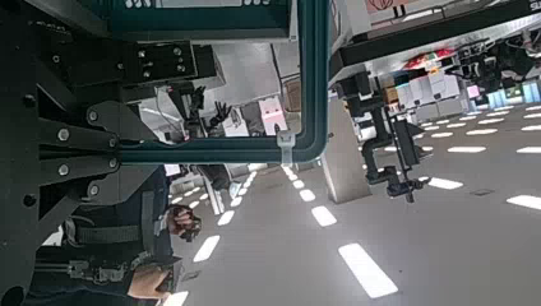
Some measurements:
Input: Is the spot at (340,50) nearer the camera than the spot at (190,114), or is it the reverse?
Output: the spot at (340,50)
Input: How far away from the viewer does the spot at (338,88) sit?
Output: 1.71 m
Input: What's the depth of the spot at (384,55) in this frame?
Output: 1.35 m
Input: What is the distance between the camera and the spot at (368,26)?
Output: 1.34 m
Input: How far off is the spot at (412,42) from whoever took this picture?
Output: 1.35 m
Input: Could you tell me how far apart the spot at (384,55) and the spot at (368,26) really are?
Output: 0.16 m
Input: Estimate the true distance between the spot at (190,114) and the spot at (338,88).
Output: 1.34 m
